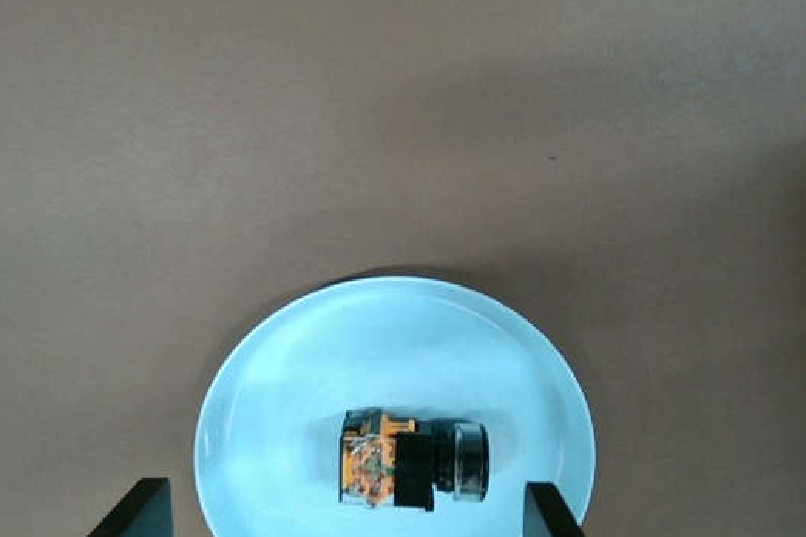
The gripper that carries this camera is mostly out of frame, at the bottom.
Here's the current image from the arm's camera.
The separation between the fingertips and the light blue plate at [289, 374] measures 12.3 cm.
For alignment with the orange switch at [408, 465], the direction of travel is right.
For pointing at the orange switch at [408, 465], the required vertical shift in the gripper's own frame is down.
